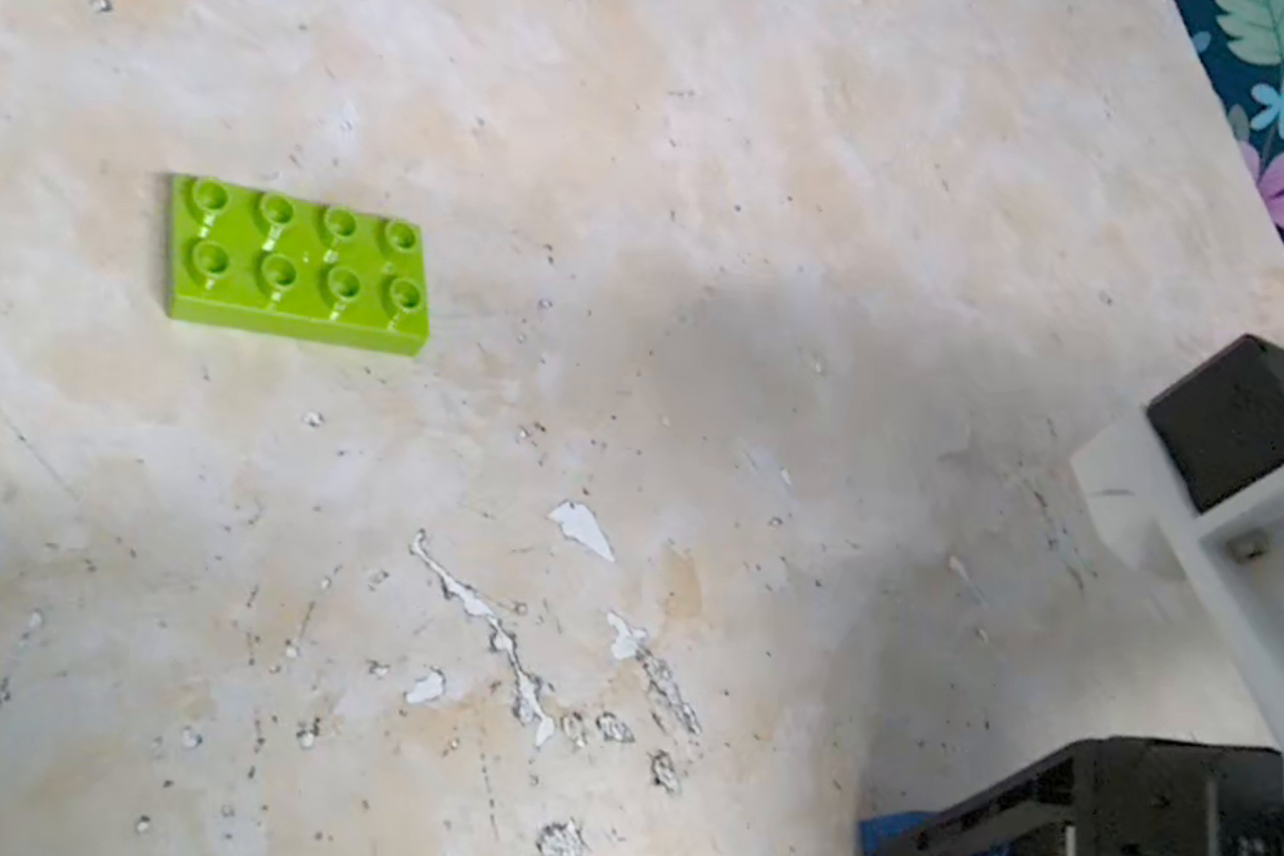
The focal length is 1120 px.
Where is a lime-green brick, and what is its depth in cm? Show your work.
Pixel: (280, 268)
Endpoints: (171, 245), (426, 285)
Apparent size = √((426 − 171)² + (285 − 245)²) = 258 px
True size ≈ 6.1 cm
Distance = focal length × true size / apparent size = 1120 × 6.1 / 258 = 26.5 cm
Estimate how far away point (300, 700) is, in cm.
24.7
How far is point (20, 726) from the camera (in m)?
0.219
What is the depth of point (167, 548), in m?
0.244
